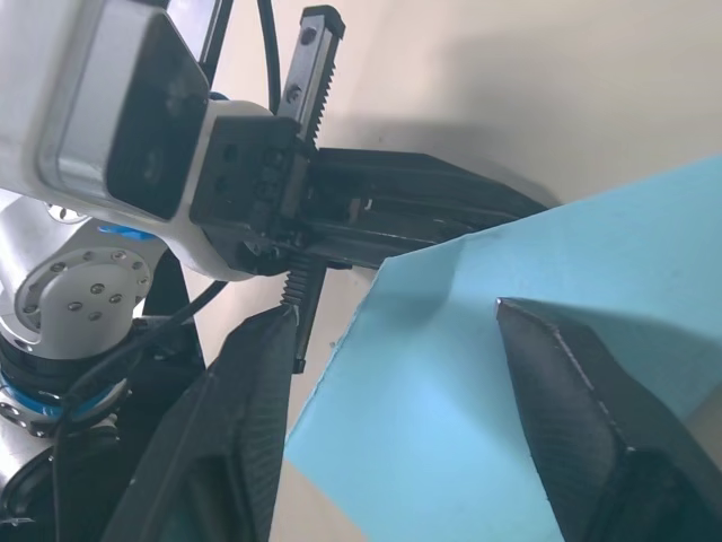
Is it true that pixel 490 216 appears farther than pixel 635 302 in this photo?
Yes

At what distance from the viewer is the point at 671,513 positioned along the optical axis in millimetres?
55

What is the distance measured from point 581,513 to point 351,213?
0.312 feet

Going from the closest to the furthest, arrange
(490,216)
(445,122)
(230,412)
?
1. (230,412)
2. (490,216)
3. (445,122)

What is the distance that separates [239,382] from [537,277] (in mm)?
69

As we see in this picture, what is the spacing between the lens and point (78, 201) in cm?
9.4

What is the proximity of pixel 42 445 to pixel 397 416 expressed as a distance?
0.219 metres

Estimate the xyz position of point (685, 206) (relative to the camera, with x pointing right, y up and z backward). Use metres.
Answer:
(0.064, 0.012, -0.085)

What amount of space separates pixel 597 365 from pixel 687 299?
32 millimetres

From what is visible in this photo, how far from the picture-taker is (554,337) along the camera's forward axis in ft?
0.235

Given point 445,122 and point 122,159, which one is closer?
point 122,159

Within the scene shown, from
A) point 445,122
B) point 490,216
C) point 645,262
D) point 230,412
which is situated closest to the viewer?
point 230,412

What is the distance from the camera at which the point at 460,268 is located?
0.359 ft

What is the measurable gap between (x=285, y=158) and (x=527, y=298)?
0.078 m

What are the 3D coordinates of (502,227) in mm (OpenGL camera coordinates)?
(34, 10, -105)

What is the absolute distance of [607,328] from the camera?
0.288 ft

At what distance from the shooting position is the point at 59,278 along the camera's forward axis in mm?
185

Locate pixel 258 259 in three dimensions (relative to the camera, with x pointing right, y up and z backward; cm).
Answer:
(-3.5, 0.3, -15.1)

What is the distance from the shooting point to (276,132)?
0.132 meters

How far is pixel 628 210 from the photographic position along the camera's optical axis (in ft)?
0.297

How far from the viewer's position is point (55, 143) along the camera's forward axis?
0.268 ft

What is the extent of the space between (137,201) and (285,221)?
44 millimetres
